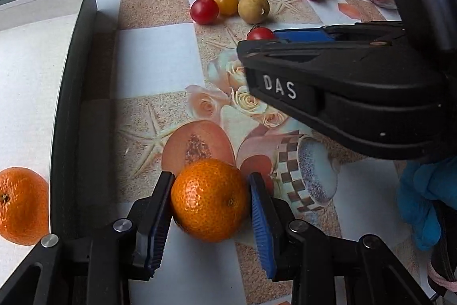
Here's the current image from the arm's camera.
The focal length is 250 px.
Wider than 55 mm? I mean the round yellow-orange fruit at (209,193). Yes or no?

No

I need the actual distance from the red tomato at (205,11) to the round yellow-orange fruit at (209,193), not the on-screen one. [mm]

139

